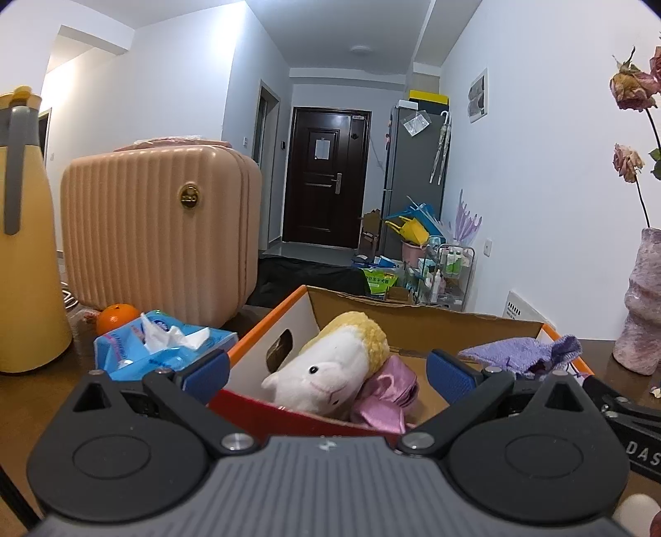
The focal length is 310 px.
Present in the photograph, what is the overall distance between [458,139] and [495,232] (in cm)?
116.7

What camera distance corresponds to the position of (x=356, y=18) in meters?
2.256

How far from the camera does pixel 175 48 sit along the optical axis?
207.4 centimetres

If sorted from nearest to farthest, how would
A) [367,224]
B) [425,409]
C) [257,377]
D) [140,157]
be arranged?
[257,377] → [425,409] → [140,157] → [367,224]

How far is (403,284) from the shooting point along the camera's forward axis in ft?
8.273

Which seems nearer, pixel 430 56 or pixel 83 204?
pixel 83 204

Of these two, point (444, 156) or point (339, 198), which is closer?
point (444, 156)

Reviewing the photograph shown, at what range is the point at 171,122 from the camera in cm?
228.2

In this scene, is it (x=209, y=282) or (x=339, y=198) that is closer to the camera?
(x=209, y=282)

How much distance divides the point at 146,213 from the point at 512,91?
175.8 cm

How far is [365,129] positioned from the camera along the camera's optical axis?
411.8 cm

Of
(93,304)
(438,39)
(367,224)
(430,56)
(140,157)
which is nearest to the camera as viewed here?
(140,157)

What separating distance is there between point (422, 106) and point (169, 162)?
9.590ft

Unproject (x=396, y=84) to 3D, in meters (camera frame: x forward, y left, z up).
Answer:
(3.705, -0.953, 2.713)

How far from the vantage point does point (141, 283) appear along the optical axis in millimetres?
343

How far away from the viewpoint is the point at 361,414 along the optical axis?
0.199 meters

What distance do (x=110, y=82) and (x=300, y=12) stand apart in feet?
7.001

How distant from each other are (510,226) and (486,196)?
0.422 m

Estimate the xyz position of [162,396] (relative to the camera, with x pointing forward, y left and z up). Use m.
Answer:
(0.074, 0.047, -0.034)

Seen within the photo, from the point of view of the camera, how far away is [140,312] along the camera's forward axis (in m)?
0.326

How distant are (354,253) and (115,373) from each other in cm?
435.4

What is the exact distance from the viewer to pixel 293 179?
14.624 feet

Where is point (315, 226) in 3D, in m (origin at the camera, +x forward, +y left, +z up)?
(4.616, 0.199, 0.750)
